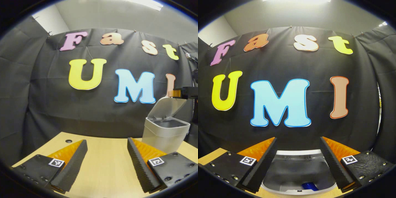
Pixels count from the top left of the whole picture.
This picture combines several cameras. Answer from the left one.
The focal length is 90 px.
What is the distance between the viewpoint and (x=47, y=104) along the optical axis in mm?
759

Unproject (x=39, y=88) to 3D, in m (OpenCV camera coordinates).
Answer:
(-0.621, -0.126, 0.765)

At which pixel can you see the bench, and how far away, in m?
(106,154), 0.485 m

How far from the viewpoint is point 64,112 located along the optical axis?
739 mm

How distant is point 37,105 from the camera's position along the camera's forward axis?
30.52 inches

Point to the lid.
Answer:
(168, 106)

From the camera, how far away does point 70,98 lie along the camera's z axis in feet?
2.39

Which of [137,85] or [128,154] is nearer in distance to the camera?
[128,154]

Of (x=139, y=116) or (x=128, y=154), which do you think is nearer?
(x=128, y=154)

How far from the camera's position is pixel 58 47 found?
0.74 meters

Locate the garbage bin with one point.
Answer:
[163, 134]

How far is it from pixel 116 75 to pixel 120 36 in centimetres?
49.7

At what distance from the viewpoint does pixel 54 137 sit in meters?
0.66

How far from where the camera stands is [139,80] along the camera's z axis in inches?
25.61

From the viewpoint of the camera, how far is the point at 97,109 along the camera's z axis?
0.71 meters

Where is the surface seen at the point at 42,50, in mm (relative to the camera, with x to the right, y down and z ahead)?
(-731, -694, 771)

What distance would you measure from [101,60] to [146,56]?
411 millimetres

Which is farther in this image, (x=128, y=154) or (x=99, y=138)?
(x=99, y=138)

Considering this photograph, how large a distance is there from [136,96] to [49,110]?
2.627 ft

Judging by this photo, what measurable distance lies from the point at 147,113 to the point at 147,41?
810mm
